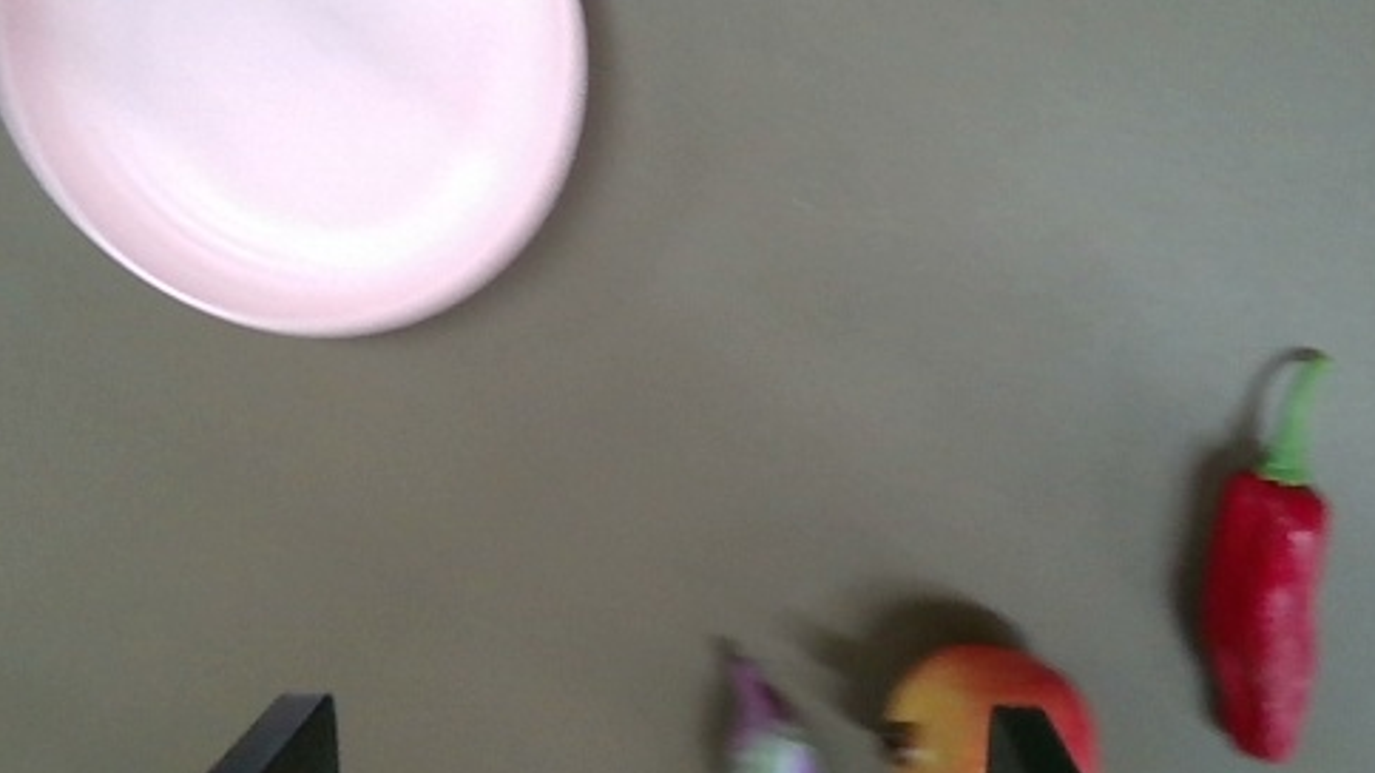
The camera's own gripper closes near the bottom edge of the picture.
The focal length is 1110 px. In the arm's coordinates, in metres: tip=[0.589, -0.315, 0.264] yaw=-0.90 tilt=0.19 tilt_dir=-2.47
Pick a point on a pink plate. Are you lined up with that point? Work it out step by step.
Pink plate: at (279, 26)
Spot straight below the gripper: (704, 319)
Offset right in the picture: about -0.144 m
Offset up in the picture: about 0.111 m
Picture right, in the arm's axes = (cos(yaw), sin(yaw)) = (cos(-0.90), sin(-0.90)) = (0.622, -0.783)
Picture up, in the arm's axes = (-sin(yaw), cos(yaw)) = (0.783, 0.622)
Move = offset right * picture right + offset up * picture up = -0.144 * (0.622, -0.783) + 0.111 * (0.783, 0.622) = (-0.003, 0.182) m
Target = tip + move = (0.589, -0.315) + (-0.003, 0.182) = (0.586, -0.133) m
Distance to move = sqrt((-0.003)^2 + 0.182^2) = 0.182 m
Lined up (within 0.02 m)? 0.182 >= 0.02, so no
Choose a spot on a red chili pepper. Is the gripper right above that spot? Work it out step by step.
Red chili pepper: at (1271, 538)
Spot straight below the gripper: (704, 319)
Offset right in the picture: about 0.210 m
Offset up in the picture: about -0.080 m
Picture right, in the arm's axes = (cos(yaw), sin(yaw)) = (cos(-0.90), sin(-0.90)) = (0.622, -0.783)
Picture up, in the arm's axes = (-sin(yaw), cos(yaw)) = (0.783, 0.622)
Move = offset right * picture right + offset up * picture up = 0.210 * (0.622, -0.783) + (-0.080) * (0.783, 0.622) = (0.068, -0.214) m
Target = tip + move = (0.589, -0.315) + (0.068, -0.214) = (0.657, -0.529) m
Distance to move = sqrt(0.068^2 + (-0.214)^2) = 0.225 m
Lined up (within 0.02 m)? 0.225 >= 0.02, so no
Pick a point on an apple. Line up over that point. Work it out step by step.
Apple: at (936, 720)
Spot straight below the gripper: (704, 319)
Offset right in the picture: about 0.084 m
Offset up in the picture: about -0.143 m
Picture right, in the arm's axes = (cos(yaw), sin(yaw)) = (cos(-0.90), sin(-0.90)) = (0.622, -0.783)
Picture up, in the arm's axes = (-sin(yaw), cos(yaw)) = (0.783, 0.622)
Move = offset right * picture right + offset up * picture up = 0.084 * (0.622, -0.783) + (-0.143) * (0.783, 0.622) = (-0.060, -0.155) m
Target = tip + move = (0.589, -0.315) + (-0.060, -0.155) = (0.529, -0.470) m
Distance to move = sqrt((-0.060)^2 + (-0.155)^2) = 0.166 m
Lined up before the move (within 0.02 m)? 0.166 >= 0.02, so no
